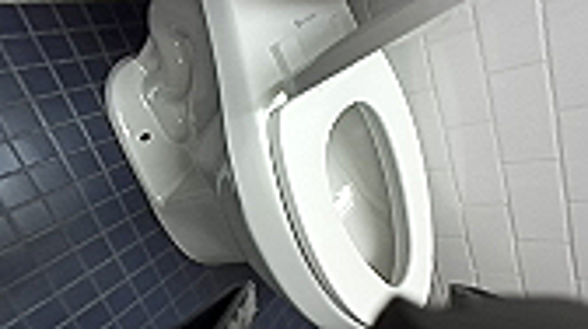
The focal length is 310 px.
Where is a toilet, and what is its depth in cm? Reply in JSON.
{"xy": [302, 204], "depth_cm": 33.0}
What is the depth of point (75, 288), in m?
0.524
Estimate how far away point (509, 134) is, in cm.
51.8
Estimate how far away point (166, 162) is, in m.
0.636
